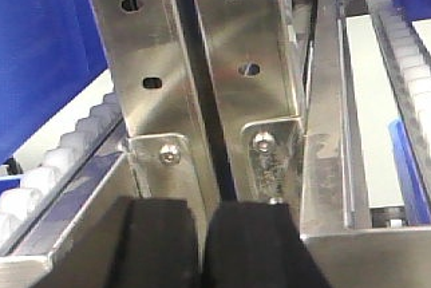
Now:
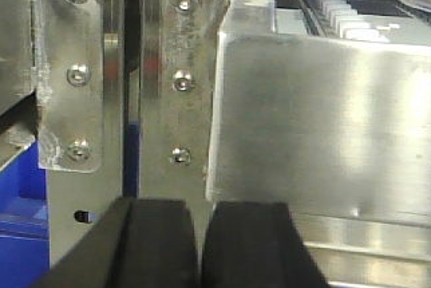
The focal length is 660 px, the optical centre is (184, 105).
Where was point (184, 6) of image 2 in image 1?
[264, 148]
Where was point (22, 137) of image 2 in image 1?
hidden
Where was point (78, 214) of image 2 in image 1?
out of view
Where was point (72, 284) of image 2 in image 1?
on the gripper
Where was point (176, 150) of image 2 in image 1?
hidden
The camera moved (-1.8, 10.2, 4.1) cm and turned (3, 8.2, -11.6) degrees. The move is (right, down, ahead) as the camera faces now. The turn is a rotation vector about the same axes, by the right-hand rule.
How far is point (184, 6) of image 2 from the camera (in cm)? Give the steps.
Match in image 1: (264, 148)
Lens distortion: small
Without the rotation = (264, 148) rotated by (-3, -8.2, 11.6) degrees = (156, 188)
Disparity in y = 188 - 6 = 182 px
Pixels from centre = 188 - 105 = 83 px
Depth = (focal length * move down - pixels from centre * move ahead) / disparity = (660 * 10.2 - 83 * 4.1) / 182 = (6732 - 340.3) / 182 = 6391.7 / 182 = 35.1 cm
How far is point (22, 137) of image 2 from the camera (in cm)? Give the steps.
Match in image 1: hidden, so can't triangulate
Depth: about 38.4 cm
